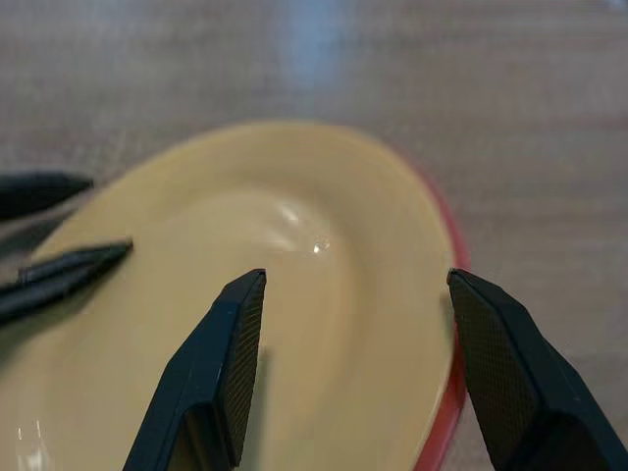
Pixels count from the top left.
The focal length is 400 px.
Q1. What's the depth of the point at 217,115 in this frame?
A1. 9.8 inches

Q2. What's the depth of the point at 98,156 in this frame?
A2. 8.9 inches

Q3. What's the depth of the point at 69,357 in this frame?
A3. 6.0 inches

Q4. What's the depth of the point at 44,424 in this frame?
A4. 5.4 inches

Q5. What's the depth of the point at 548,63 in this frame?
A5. 11.2 inches

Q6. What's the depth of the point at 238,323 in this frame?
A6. 3.2 inches

